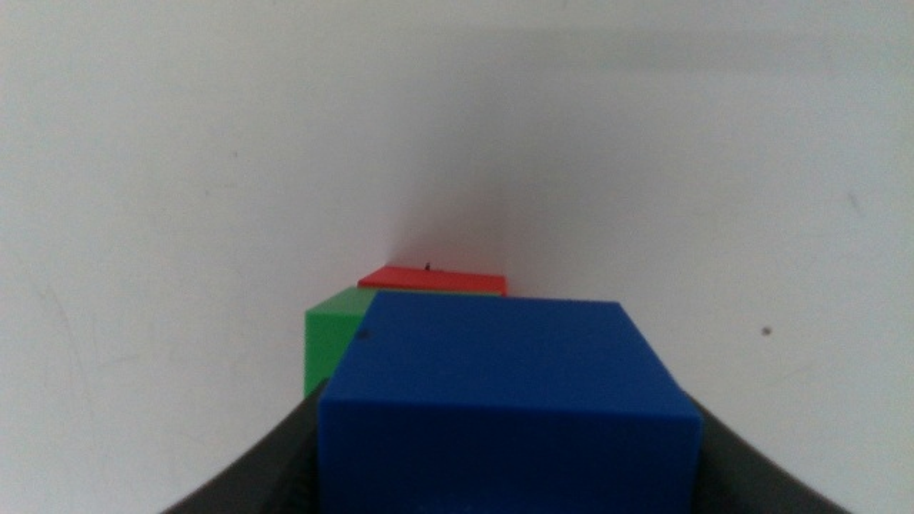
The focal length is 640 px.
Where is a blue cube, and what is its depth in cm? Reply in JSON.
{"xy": [506, 406], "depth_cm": 9.7}
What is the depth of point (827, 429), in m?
0.26
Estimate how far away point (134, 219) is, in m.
0.27
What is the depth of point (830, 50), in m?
0.24
